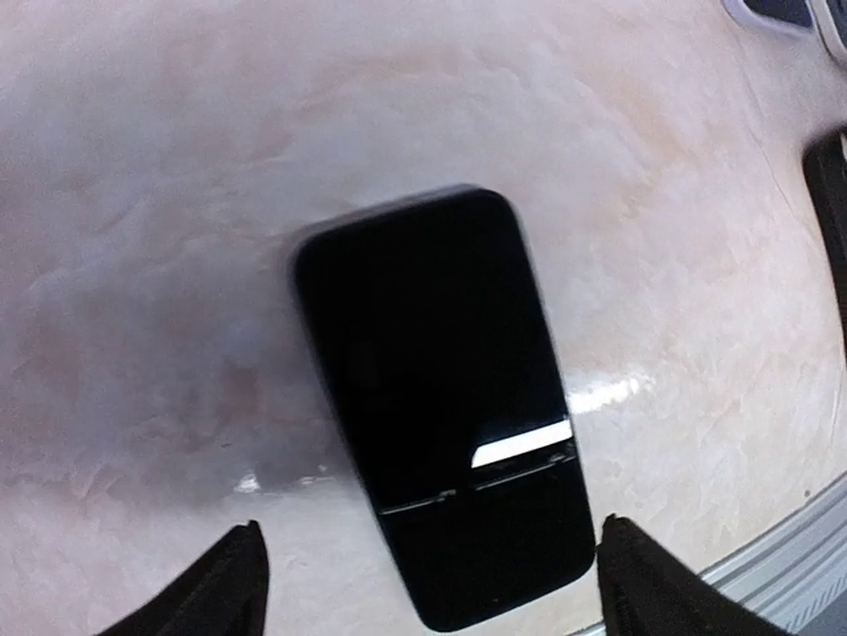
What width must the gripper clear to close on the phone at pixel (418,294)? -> 72 millimeters
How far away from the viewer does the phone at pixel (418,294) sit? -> 141 millimeters
